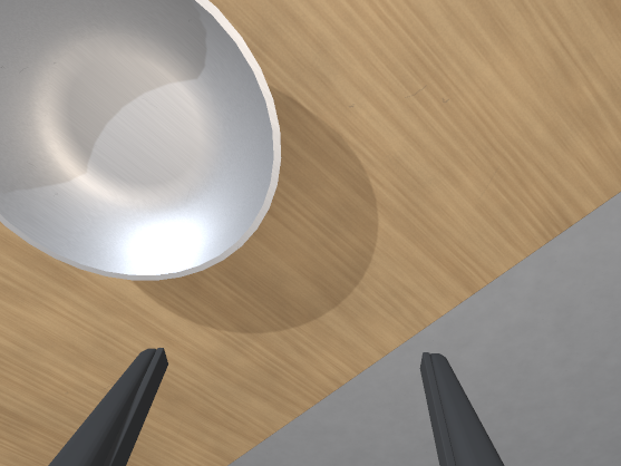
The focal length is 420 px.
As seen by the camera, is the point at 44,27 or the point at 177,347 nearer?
the point at 44,27

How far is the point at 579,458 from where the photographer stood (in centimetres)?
148.1

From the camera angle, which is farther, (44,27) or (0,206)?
(0,206)

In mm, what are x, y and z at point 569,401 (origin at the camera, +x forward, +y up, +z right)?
(1337, -542, 831)

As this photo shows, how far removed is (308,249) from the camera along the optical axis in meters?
0.23

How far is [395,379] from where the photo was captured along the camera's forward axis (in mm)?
1312

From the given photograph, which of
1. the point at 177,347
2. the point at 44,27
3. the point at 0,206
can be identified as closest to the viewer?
the point at 44,27

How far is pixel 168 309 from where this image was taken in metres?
0.25

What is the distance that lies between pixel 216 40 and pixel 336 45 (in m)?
0.05

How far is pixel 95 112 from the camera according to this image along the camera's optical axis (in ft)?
0.62

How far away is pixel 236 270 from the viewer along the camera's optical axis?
0.767 feet

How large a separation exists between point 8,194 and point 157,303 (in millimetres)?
92

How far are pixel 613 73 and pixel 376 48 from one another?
0.10 meters

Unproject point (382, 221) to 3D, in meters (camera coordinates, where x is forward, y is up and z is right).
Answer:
(0.215, 0.006, 0.037)

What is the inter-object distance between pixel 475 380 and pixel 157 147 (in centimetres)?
134.6

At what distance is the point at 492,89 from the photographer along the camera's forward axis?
0.592ft

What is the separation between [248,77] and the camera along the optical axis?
0.16 meters

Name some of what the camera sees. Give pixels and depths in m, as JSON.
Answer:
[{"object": "bowl", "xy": [116, 115], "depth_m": 0.189}]
